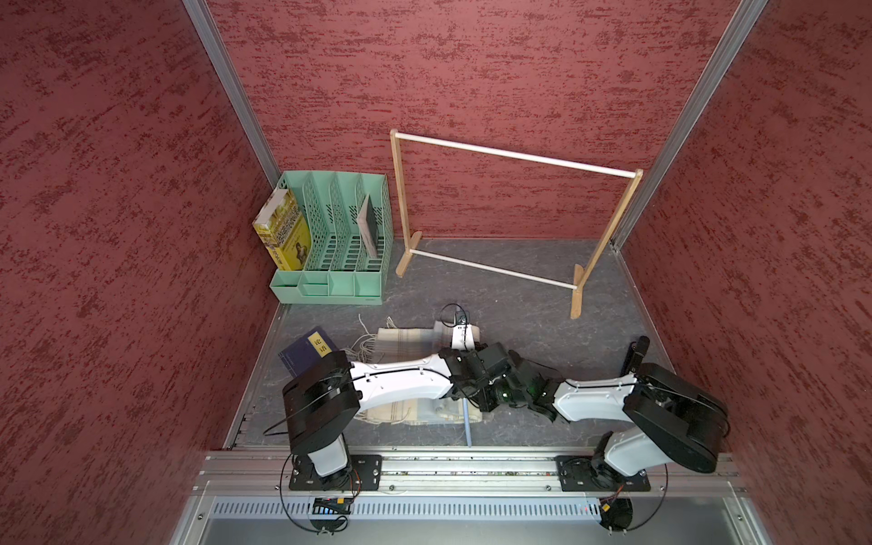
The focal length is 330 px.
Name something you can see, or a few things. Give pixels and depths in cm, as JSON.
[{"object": "wooden clothes rack", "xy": [412, 239], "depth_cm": 122.5}, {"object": "green plastic file organizer", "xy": [334, 273], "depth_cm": 104.6}, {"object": "dark thin book in organizer", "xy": [366, 221], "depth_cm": 103.1}, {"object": "aluminium rail frame", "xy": [452, 497], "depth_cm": 73.3}, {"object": "yellow book", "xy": [281, 225], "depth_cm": 95.7}]
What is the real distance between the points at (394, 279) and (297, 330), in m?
0.34
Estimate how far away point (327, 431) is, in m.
0.44
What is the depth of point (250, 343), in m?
0.95
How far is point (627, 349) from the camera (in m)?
0.96
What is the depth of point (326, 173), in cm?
105.6
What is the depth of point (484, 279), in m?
1.12
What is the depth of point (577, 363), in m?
0.94
